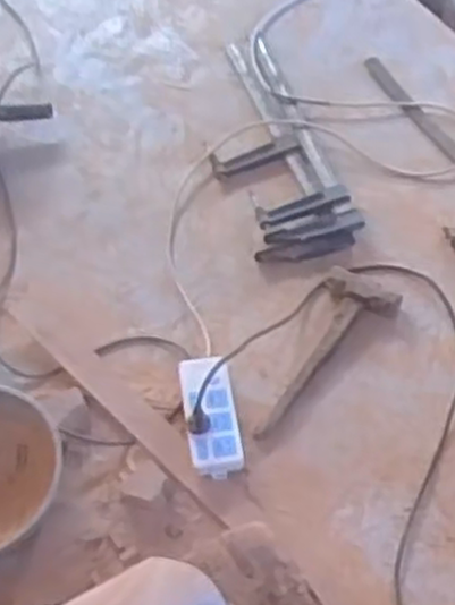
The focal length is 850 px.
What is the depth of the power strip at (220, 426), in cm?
131.3
